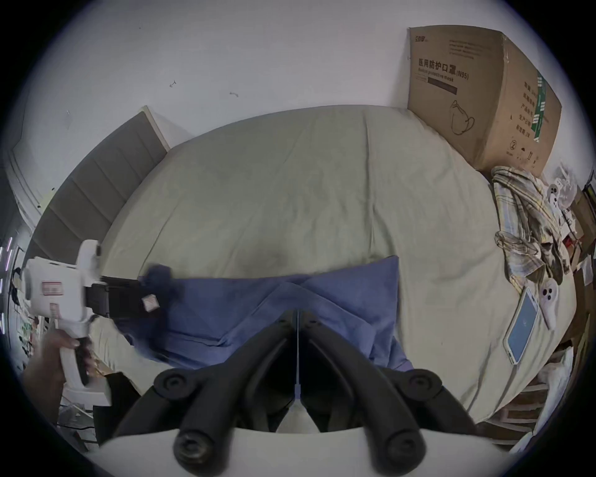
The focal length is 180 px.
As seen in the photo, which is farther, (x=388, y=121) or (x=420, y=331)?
(x=388, y=121)

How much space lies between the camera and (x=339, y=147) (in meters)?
0.44

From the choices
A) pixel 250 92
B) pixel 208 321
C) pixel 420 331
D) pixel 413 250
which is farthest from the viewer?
pixel 250 92

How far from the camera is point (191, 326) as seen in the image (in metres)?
0.22

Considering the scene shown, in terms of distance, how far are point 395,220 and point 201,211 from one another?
41.5cm

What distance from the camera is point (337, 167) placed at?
1.267 ft

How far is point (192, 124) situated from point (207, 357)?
1.18m

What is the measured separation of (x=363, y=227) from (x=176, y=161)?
2.873 ft

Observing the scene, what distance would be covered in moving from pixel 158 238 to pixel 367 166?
54.8 centimetres

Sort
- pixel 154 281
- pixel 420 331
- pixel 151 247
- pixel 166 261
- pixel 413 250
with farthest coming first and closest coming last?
pixel 151 247 → pixel 166 261 → pixel 154 281 → pixel 413 250 → pixel 420 331

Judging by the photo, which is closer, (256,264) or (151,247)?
(256,264)

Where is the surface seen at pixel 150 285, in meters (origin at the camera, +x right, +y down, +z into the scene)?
(-0.298, 0.094, 0.267)

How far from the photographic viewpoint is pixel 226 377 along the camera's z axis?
46 mm

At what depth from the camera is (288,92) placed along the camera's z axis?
27.22 inches

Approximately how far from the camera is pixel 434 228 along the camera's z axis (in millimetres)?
256

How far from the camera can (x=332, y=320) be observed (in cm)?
19.3

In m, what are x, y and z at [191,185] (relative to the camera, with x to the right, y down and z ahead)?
(-0.330, -0.166, 0.469)

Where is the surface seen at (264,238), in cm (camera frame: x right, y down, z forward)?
(-5.8, -0.1, 30.2)

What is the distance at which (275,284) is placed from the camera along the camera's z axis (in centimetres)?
24.1

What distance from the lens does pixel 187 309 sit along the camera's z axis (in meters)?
0.23

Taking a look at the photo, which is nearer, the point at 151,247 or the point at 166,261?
the point at 166,261

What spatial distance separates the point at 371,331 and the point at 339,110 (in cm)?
85.6

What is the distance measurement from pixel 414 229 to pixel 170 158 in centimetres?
112.3
